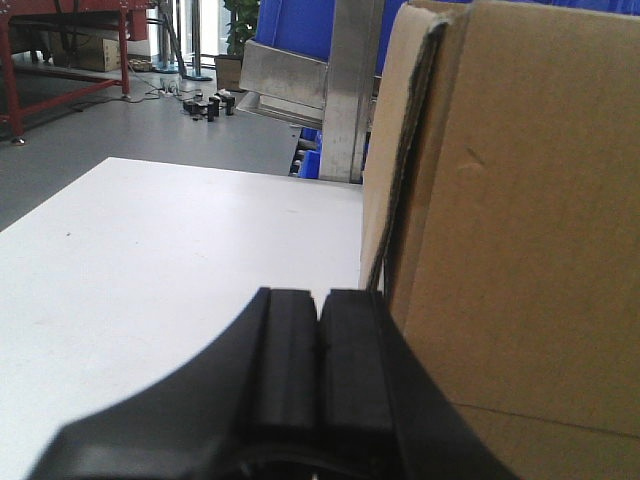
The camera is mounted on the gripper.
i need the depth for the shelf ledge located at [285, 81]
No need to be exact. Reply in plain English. As far as I can tell, the shelf ledge located at [285, 81] is 0.71 meters from the camera.
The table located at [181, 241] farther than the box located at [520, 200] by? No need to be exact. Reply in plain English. The camera's distance to the table located at [181, 241] is greater than its distance to the box located at [520, 200] by 0.39 meters.
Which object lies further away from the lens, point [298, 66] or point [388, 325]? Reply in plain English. Of point [298, 66] and point [388, 325], the more remote from the camera is point [298, 66].
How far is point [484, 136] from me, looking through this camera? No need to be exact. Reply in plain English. The distance from the camera to point [484, 136] comes out to 0.14 meters.
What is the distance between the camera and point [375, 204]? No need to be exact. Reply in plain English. In camera coordinates, point [375, 204] has a depth of 0.24 meters.
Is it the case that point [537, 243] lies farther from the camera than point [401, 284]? No.
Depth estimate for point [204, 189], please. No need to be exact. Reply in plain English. The distance from the camera to point [204, 189] is 0.67 meters.
